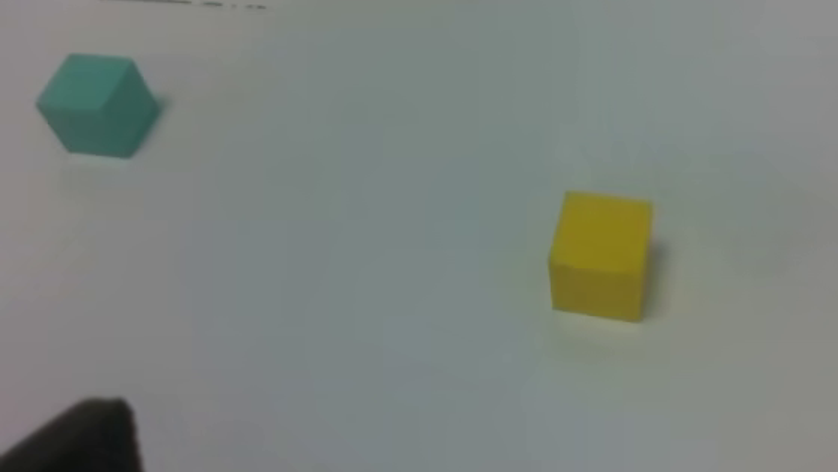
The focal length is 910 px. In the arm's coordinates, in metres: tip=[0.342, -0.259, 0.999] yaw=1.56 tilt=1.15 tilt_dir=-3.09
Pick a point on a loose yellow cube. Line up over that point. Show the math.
Loose yellow cube: pixel (599, 255)
Going straight down, the gripper lands: below the image
Error right in the image: about 0.031 m
Error up in the image: about 0.183 m
Image right, in the arm's axes = (cos(yaw), sin(yaw)) = (cos(1.56), sin(1.56)) = (0.011, 1.000)
Image up, in the arm's axes = (-sin(yaw), cos(yaw)) = (-1.000, 0.011)
Move = error right * image right + error up * image up = 0.031 * (0.011, 1.000) + 0.183 * (-1.000, 0.011) = (-0.183, 0.033) m
Goal = tip + move = (0.342, -0.259) + (-0.183, 0.033) = (0.159, -0.226) m
Distance to move = sqrt((-0.183)^2 + 0.033^2) = 0.186 m
Lined up to begin with (within 0.02 m)? 0.186 >= 0.02, so no
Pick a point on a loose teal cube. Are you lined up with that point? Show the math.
Loose teal cube: pixel (98, 105)
Going straight down, the gripper lands: below the image
Error right in the image: about -0.213 m
Error up in the image: about 0.300 m
Image right, in the arm's axes = (cos(yaw), sin(yaw)) = (cos(1.56), sin(1.56)) = (0.011, 1.000)
Image up, in the arm's axes = (-sin(yaw), cos(yaw)) = (-1.000, 0.011)
Move = error right * image right + error up * image up = -0.213 * (0.011, 1.000) + 0.300 * (-1.000, 0.011) = (-0.302, -0.210) m
Goal = tip + move = (0.342, -0.259) + (-0.302, -0.210) = (0.040, -0.469) m
Distance to move = sqrt((-0.302)^2 + (-0.210)^2) = 0.368 m
Lined up (within 0.02 m)? 0.368 >= 0.02, so no
